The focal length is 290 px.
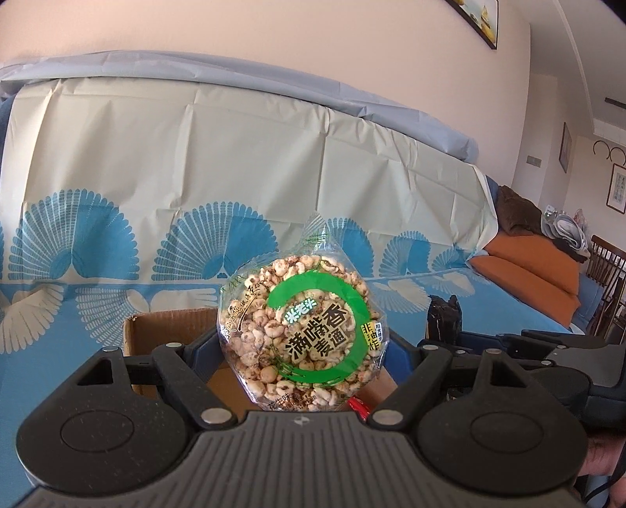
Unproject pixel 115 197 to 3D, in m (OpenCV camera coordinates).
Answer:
(-0.350, -0.102, 0.425)

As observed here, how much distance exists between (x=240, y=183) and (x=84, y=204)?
1.018ft

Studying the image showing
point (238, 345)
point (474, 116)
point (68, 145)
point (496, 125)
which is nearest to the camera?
point (238, 345)

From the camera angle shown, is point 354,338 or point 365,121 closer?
point 354,338

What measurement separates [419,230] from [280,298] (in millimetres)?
871

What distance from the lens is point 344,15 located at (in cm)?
69.6

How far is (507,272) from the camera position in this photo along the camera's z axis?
1005mm

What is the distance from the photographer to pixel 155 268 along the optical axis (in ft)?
1.53

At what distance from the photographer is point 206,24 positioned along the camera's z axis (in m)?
0.53

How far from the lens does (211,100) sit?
1.653ft

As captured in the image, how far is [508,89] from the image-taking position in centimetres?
131.1

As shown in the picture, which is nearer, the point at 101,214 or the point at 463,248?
the point at 101,214

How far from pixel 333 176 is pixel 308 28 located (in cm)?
47.3

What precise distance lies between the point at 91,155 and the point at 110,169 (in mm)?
50

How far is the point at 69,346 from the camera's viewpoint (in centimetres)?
30.9

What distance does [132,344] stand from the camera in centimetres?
24.8

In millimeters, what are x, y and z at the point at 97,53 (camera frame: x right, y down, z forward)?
(-440, -422, 366)

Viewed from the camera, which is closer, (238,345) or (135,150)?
(238,345)

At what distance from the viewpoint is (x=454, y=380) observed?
8.3 cm

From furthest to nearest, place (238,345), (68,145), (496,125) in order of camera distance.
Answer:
1. (496,125)
2. (68,145)
3. (238,345)

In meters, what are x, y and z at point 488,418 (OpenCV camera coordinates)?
(0.044, 0.040, 0.054)

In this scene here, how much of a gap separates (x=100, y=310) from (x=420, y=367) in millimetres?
505

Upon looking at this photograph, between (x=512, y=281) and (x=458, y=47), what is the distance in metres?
1.08
